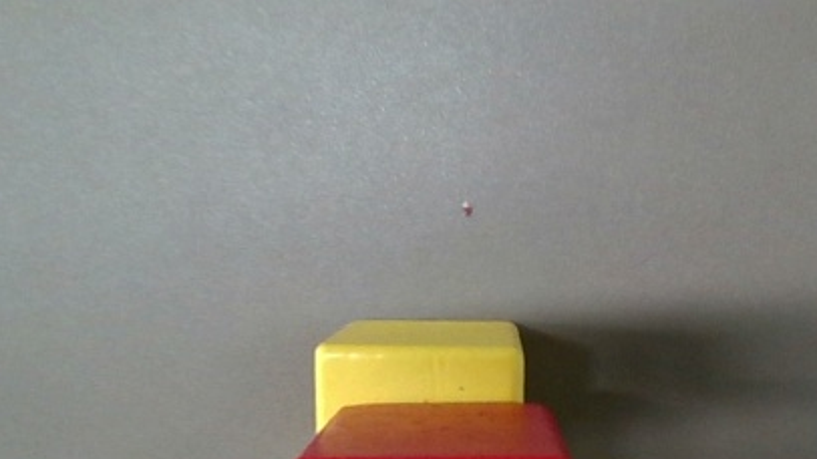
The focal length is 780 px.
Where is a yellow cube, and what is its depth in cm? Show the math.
Location: (381, 361)
Opposite edges: (316, 378), (519, 350)
Size in pixels = sqrt((519 - 316)^2 + (378 - 350)^2) = 205 px
Physical size: about 4.9 cm
Distance from the camera = focal length * physical size / size in pixels = 780 * 4.9 / 205 = 18.6 cm
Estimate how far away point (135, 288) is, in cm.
22.9
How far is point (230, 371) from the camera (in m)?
0.23
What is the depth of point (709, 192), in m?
0.23
